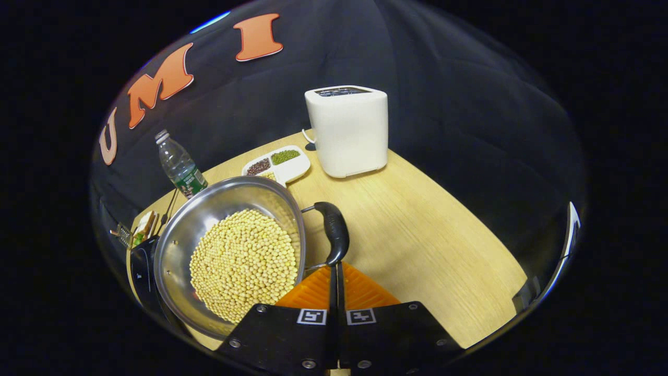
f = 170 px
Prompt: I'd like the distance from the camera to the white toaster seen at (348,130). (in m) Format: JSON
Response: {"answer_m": 0.212}

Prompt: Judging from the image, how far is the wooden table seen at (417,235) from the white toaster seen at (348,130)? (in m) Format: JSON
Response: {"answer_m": 0.178}

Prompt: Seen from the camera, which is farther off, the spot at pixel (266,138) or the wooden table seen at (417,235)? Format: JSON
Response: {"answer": "spot at pixel (266,138)"}

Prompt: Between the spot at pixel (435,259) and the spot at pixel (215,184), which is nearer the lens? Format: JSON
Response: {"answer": "spot at pixel (435,259)"}

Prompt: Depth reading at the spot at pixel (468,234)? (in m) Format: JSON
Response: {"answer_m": 0.163}

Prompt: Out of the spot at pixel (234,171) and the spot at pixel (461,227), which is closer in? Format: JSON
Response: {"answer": "spot at pixel (461,227)"}

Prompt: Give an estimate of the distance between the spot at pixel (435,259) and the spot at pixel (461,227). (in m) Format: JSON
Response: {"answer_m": 0.068}

